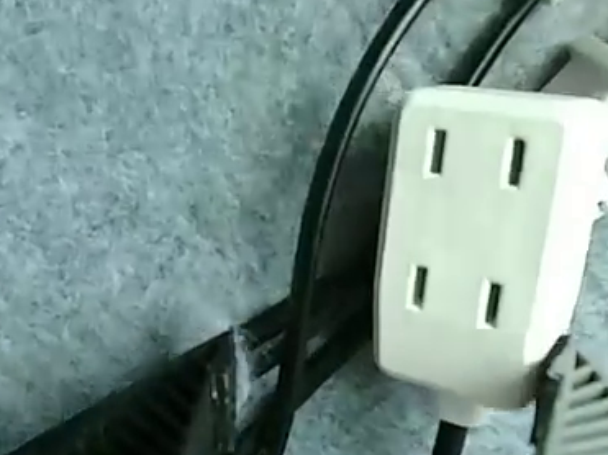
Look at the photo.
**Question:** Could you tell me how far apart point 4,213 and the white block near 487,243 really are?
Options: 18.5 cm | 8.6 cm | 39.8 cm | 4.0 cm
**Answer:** 8.6 cm

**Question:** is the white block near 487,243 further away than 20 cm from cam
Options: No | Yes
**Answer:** No

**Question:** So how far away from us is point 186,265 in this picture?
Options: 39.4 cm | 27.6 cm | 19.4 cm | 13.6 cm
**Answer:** 13.6 cm

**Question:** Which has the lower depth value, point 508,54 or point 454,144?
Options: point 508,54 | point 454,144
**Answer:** point 454,144

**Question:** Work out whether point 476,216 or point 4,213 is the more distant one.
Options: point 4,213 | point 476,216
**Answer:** point 4,213

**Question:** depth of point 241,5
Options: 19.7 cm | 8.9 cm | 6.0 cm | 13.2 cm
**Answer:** 13.2 cm

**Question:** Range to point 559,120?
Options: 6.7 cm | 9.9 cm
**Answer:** 9.9 cm

